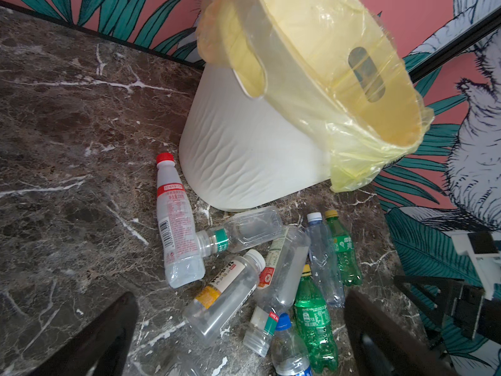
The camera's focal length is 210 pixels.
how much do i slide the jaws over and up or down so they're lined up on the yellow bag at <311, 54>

I'd say 12.2 cm to the right and 10.9 cm up.

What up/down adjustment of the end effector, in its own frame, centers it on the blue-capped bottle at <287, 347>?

For the arm to point straight at the blue-capped bottle at <287, 347>, its up/down shift in gripper coordinates is 29.6 cm down.

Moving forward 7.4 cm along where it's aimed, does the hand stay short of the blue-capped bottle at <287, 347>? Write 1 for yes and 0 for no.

1

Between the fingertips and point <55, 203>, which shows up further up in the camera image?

In the camera image, point <55, 203> appears further up.

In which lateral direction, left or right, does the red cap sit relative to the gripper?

Looks like left.

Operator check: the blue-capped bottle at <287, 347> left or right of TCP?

Right, as far as I can tell.

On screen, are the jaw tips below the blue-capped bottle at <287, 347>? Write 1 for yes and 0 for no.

0.

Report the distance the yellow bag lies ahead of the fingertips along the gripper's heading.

Roughly 35.2 cm ahead of the tips.

